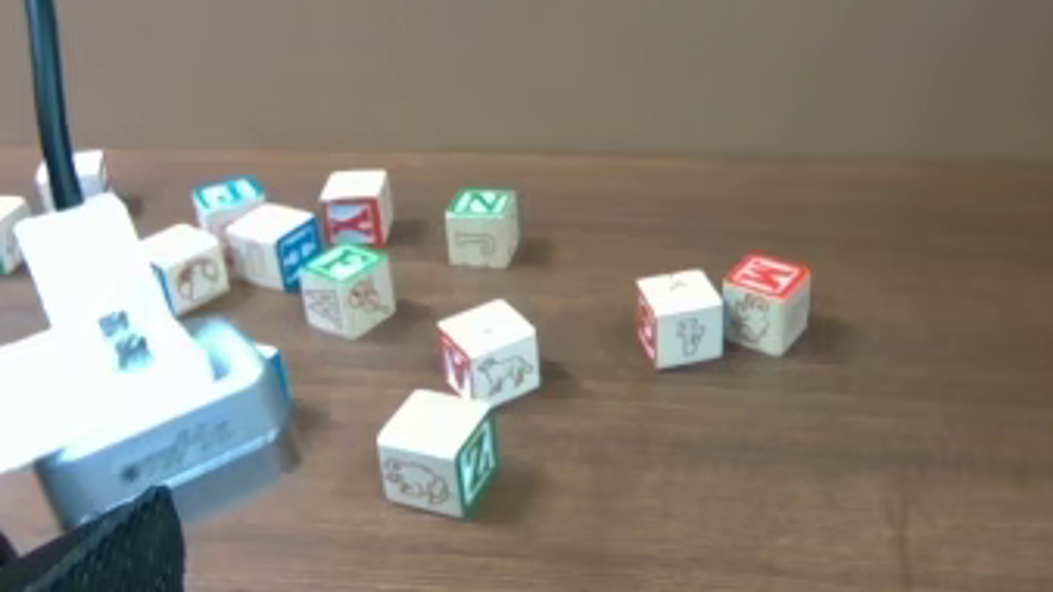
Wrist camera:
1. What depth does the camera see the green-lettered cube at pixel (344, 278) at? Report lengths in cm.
roughly 44 centimeters
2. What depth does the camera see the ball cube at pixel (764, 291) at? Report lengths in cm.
roughly 43 centimeters
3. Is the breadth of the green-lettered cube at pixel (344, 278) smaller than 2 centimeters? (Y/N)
N
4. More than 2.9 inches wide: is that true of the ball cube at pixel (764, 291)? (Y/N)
N
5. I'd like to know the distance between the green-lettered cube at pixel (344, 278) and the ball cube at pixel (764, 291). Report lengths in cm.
roughly 18 centimeters
